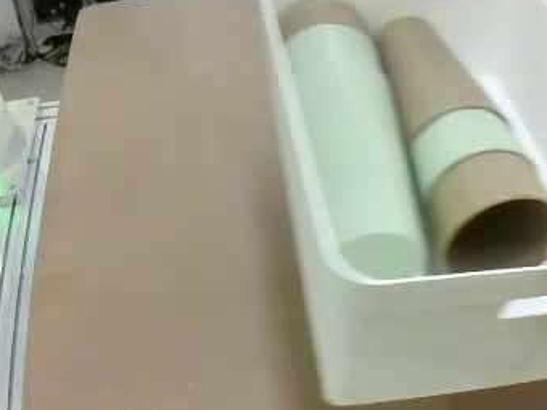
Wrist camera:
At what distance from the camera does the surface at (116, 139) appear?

74.1 centimetres.

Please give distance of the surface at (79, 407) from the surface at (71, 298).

12.6 centimetres.

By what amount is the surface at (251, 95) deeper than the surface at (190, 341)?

24.5 centimetres.

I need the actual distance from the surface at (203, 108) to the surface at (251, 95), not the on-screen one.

7.0 centimetres.

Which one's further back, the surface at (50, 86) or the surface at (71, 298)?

The surface at (50, 86).

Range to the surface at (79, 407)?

50.3 centimetres.

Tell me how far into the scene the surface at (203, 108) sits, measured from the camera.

78.1 centimetres.

